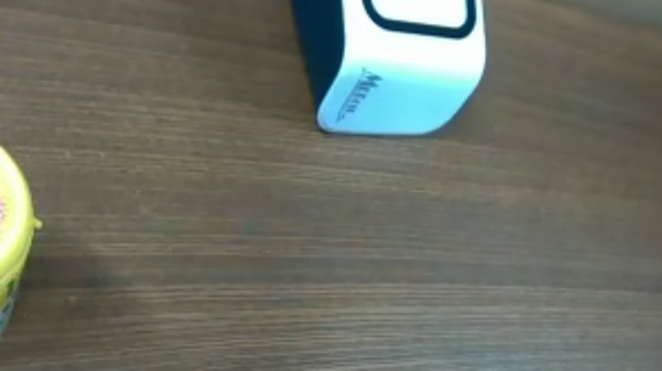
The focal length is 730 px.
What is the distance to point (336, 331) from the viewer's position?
34.5 centimetres

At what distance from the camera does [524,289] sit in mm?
413

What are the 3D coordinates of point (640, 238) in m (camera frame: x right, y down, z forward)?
(0.209, 0.036, 0.481)

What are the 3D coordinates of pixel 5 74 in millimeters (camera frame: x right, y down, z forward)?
(-144, -48, 330)

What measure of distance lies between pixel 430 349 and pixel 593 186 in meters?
0.19

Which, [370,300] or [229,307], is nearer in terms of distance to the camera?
[229,307]

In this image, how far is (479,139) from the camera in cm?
45.1

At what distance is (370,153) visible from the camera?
406 mm

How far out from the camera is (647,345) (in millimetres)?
439

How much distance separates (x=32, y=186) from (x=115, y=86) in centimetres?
6.7

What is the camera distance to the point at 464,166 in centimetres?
43.4

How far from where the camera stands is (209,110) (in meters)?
0.37

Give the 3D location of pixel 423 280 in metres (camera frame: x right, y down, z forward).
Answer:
(0.050, 0.051, 0.383)

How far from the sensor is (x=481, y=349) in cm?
37.9

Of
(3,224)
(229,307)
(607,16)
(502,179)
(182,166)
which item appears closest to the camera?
(3,224)

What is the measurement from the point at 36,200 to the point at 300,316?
0.13m

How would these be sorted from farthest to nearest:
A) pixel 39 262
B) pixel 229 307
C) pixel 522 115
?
pixel 522 115 > pixel 229 307 > pixel 39 262

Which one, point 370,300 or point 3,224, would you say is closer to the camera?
point 3,224

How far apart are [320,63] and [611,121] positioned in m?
0.25

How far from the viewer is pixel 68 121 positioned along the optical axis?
1.094ft

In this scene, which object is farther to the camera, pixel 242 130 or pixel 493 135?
pixel 493 135

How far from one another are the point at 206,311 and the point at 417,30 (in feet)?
0.57

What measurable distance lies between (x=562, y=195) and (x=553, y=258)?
0.05m
